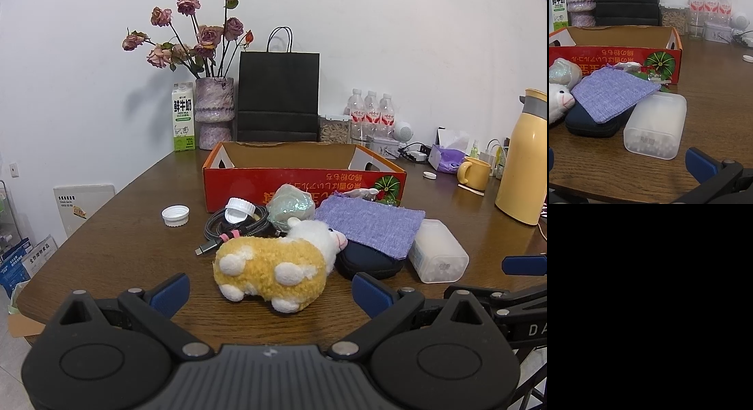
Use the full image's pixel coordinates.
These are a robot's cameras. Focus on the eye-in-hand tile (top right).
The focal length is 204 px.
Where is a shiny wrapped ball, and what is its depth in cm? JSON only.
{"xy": [564, 74], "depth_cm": 32.0}
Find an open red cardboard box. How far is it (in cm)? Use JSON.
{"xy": [603, 52], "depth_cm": 36.8}
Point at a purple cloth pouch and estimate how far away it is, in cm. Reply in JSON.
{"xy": [614, 89], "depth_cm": 28.0}
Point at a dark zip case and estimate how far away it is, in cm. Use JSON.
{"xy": [592, 124], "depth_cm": 24.9}
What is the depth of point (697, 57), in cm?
52.8
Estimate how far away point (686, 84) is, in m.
0.386
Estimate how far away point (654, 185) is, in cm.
19.5
